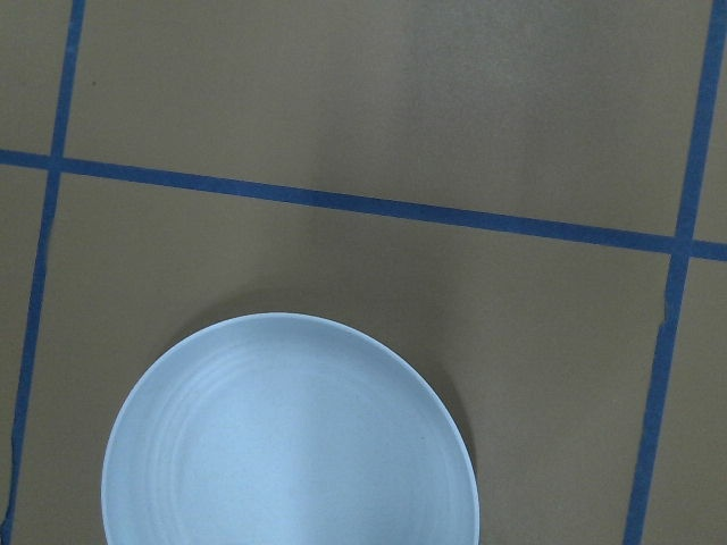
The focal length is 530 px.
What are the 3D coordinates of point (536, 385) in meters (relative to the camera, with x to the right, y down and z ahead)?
(0.102, 0.068, 0.311)

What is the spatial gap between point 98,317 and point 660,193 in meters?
0.36

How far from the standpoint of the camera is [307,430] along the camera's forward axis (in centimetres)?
32.4

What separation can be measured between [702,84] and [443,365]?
0.22 m

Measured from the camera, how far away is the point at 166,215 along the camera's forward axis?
34.1 centimetres

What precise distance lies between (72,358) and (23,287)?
0.193ft

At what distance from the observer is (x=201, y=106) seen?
1.105 ft

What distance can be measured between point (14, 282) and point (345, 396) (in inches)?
9.43

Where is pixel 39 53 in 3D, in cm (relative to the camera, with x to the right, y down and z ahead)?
(-21.9, -14.6, 35.2)

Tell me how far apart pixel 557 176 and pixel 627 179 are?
39mm

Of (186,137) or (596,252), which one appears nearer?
(596,252)

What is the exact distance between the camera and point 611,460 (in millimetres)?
305

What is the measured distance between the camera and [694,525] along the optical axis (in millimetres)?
299

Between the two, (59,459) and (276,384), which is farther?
(59,459)

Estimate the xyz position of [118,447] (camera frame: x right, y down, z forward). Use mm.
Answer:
(-149, 107, 318)

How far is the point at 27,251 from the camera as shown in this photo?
0.35 m

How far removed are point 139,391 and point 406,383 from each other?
0.16 metres

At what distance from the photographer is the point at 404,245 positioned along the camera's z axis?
0.32m

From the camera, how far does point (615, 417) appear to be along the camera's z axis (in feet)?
1.00

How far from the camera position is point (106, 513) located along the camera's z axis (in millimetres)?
315

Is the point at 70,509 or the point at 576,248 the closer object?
the point at 576,248
